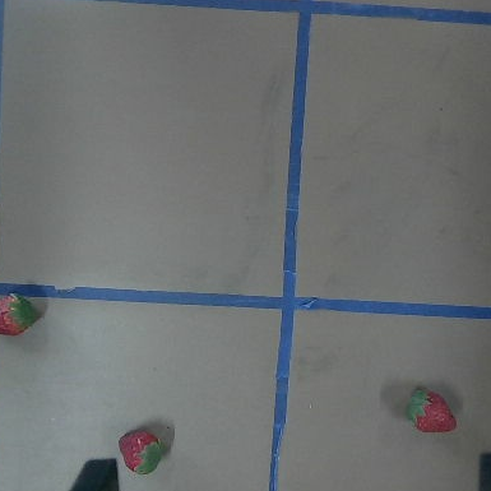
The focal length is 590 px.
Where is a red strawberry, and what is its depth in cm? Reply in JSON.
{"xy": [429, 411], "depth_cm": 46.4}
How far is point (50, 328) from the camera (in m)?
0.480
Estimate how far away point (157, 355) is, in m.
0.484
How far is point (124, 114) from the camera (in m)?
0.470
